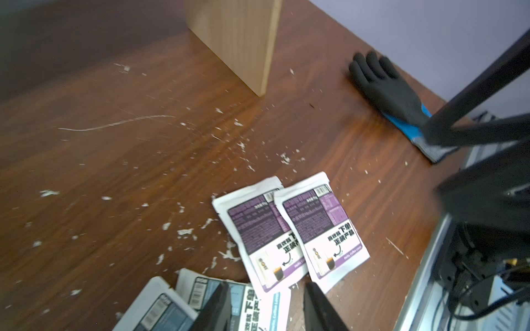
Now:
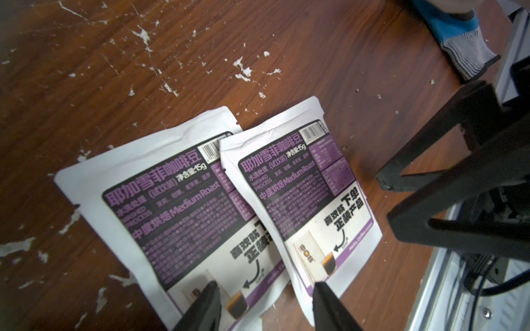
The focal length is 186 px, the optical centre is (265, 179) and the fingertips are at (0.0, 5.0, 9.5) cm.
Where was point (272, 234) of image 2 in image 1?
[299, 241]
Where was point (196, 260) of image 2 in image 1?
[261, 245]
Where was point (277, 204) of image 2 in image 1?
[301, 224]
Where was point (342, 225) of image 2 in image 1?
[339, 242]
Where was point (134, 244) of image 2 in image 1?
[237, 232]
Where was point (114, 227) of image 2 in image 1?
[230, 224]
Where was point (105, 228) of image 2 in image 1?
[227, 224]
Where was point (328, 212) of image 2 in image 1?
[330, 234]
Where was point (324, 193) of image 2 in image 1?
[328, 223]
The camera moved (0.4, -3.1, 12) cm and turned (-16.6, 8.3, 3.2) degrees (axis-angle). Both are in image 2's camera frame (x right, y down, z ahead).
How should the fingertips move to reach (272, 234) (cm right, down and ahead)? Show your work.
Same point in image 1: (299, 241)
Lens distortion: small, but non-square pixels can throw off triangulation
Depth ≈ 11.3 cm
Right of the camera ≈ 0.4 cm
Down from the camera ≈ 3.1 cm
From the fingertips = (right, down, depth) - fingertips = (0.4, 3.1, 11.3) - (0.0, 5.0, 9.5) = (0.4, -1.9, 1.8) cm
Between the fingers? no
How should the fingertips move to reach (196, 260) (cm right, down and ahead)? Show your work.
Same point in image 1: (261, 245)
Lens distortion: small
Without the rotation = (261, 245) rotated by (16.6, -8.3, -3.2) degrees = (237, 190)
Disparity in y = 190 - 260 = -70 px
Pixels from centre = 190 - 179 = 11 px
Depth = (focal length · move down - pixels from centre · move ahead) / disparity = (186 · (-3.1) - 11 · 12) / (-70) = (-576.6 - 132) / (-70) = -708.6 / (-70) = 10.1 cm
Right of the camera ≈ -3.8 cm
Down from the camera ≈ 4.1 cm
From the fingertips = (right, down, depth) - fingertips = (-3.8, 4.1, 10.1) - (0.0, 5.0, 9.5) = (-3.8, -0.9, 0.6) cm
Between the fingers? maybe
